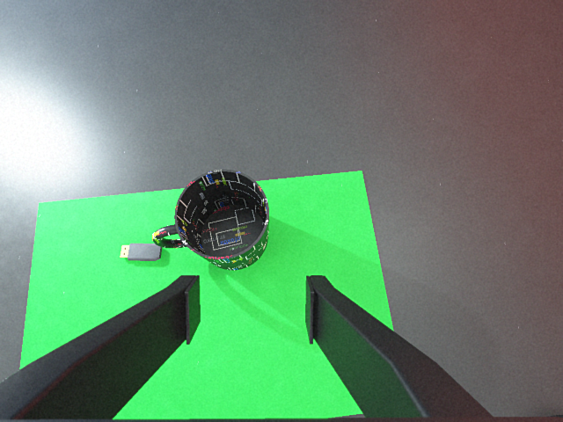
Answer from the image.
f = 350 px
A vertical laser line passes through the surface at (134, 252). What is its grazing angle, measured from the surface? 90 deg
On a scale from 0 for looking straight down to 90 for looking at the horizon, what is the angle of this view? 18 deg
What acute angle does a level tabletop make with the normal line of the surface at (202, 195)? 2 deg
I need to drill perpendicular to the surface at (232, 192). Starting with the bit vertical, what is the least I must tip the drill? 88 deg
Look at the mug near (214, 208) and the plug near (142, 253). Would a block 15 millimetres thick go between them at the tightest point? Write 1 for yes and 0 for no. 1
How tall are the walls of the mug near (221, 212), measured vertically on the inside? 87 millimetres
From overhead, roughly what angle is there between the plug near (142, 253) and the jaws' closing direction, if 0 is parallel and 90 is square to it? 2 deg
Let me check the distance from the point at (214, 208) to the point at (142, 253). 96 millimetres
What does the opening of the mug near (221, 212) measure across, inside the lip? 84 millimetres
